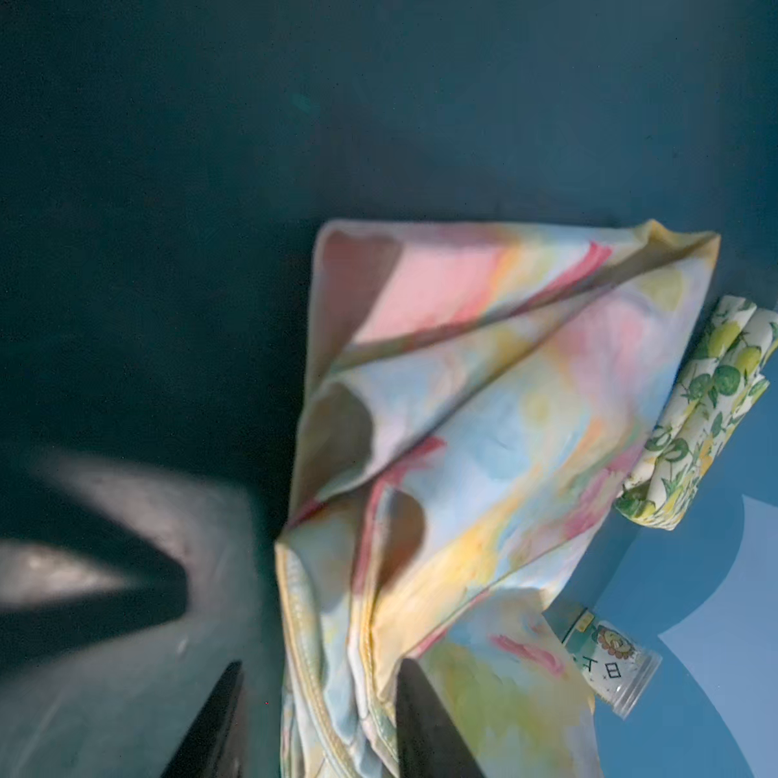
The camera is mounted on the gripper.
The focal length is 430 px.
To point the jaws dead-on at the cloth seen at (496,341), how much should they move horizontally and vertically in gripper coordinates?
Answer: 4.4 cm right; 5.5 cm up
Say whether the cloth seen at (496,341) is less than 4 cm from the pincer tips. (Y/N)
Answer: N
